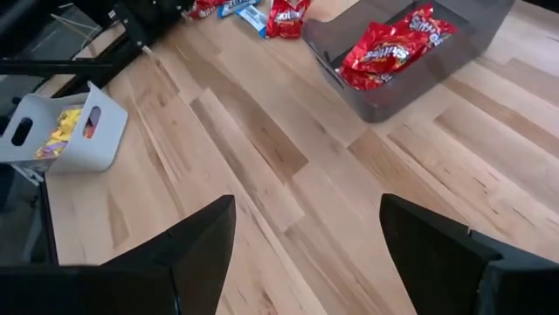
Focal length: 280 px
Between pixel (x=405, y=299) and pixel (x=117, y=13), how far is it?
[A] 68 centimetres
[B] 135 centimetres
A
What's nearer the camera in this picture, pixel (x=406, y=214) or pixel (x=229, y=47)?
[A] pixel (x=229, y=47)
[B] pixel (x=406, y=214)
B
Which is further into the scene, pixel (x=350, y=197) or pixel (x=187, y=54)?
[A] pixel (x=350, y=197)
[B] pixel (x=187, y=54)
B
